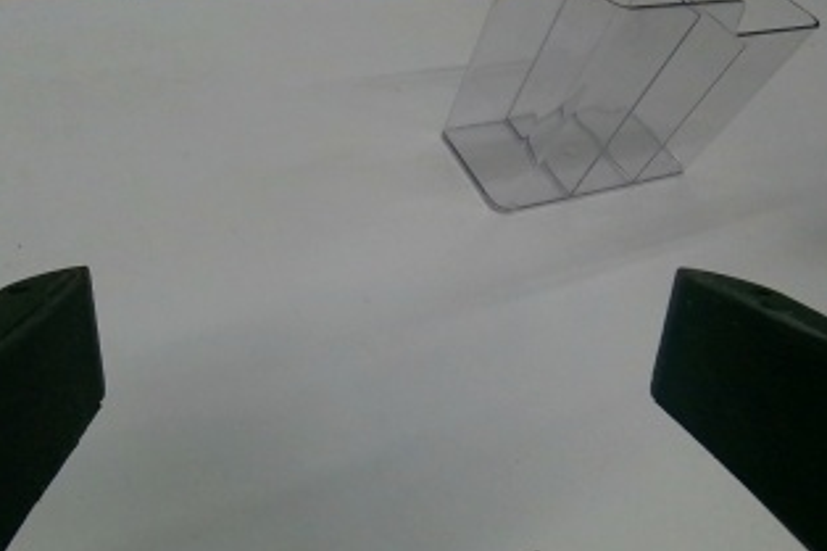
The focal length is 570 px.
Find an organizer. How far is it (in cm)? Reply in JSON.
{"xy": [628, 51], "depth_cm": 20.1}
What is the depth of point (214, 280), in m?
0.22
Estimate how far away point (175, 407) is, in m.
0.19
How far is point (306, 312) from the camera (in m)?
0.22
